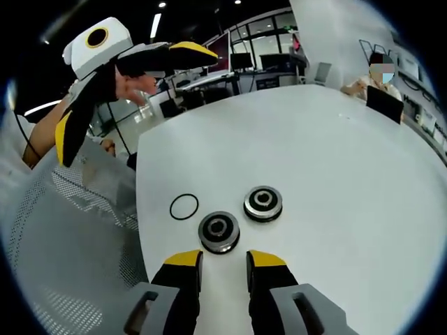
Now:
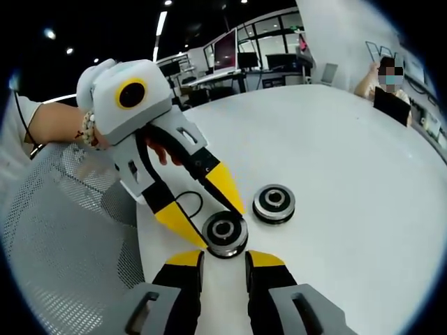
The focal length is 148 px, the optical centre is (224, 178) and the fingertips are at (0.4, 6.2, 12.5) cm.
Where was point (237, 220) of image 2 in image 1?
[229, 219]
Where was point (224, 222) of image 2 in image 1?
[218, 221]
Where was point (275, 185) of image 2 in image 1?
[264, 186]
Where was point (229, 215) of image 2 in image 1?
[222, 214]
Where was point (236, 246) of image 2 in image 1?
[230, 242]
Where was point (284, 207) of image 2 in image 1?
[272, 206]
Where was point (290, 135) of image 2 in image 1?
[280, 137]
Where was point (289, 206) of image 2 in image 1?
[277, 206]
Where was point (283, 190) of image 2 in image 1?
[271, 191]
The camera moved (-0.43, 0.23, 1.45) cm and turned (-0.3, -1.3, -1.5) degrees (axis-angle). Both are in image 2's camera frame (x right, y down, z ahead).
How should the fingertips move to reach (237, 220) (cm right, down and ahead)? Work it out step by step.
Same point in image 1: (229, 219)
Lens distortion: small
Corrected for the turn = (229, 219) rotated by (0.3, 1.3, 1.5) degrees = (231, 218)
Parallax in x = 231 - 237 = -6 px, too small to triangulate
Estimated depth: about 13.1 cm
Right of the camera = (x - centre x) * depth / focal length = (237 - 224) * 13.1 / 148 = 1.2 cm
Down from the camera = (y - centre y) * depth / focal length = (220 - 178) * 13.1 / 148 = 3.7 cm
From the fingertips = (right, down, depth) - fingertips = (1.2, 3.7, 13.1) - (0.4, 6.2, 12.5) = (0.8, -2.5, 0.6) cm
Would closing now pinch that exact spot? no
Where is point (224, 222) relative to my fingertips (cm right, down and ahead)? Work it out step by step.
Same point in image 1: (218, 221)
Lens distortion: small
Corrected for the turn = (218, 221) rotated by (0.3, 1.3, 1.5) degrees = (220, 220)
Parallax in x = 220 - 224 = -4 px, too small to triangulate
Estimated depth: about 13.2 cm
Right of the camera = (x - centre x) * depth / focal length = (224 - 224) * 13.2 / 148 = 0.0 cm
Down from the camera = (y - centre y) * depth / focal length = (222 - 178) * 13.2 / 148 = 3.9 cm
From the fingertips = (right, down, depth) - fingertips = (0.0, 3.9, 13.2) - (0.4, 6.2, 12.5) = (-0.4, -2.3, 0.7) cm
Would closing now pinch that exact spot? no
